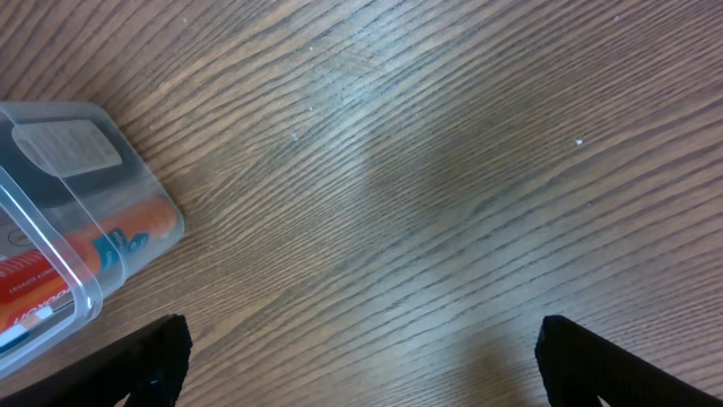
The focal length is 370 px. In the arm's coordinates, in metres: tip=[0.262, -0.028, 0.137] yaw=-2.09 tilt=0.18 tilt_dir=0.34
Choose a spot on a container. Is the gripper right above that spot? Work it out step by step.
Container: at (92, 219)
Going straight down, the gripper lands at: (390, 186)
Gap right in the image ≈ -0.153 m
Gap up in the image ≈ -0.007 m
Image right, in the arm's axes = (cos(yaw), sin(yaw)) = (cos(-2.09), sin(-2.09)) = (-0.496, -0.868)
Image up, in the arm's axes = (-sin(yaw), cos(yaw)) = (0.868, -0.496)
Move = gap right * image right + gap up * image up = -0.153 * (-0.496, -0.868) + (-0.007) * (0.868, -0.496) = (0.070, 0.136) m
Target = tip + move = (0.262, -0.028) + (0.070, 0.136) = (0.332, 0.108) m
Distance to move = sqrt(0.070^2 + 0.136^2) = 0.153 m
Lined up (within 0.02 m)? 0.153 >= 0.02, so no
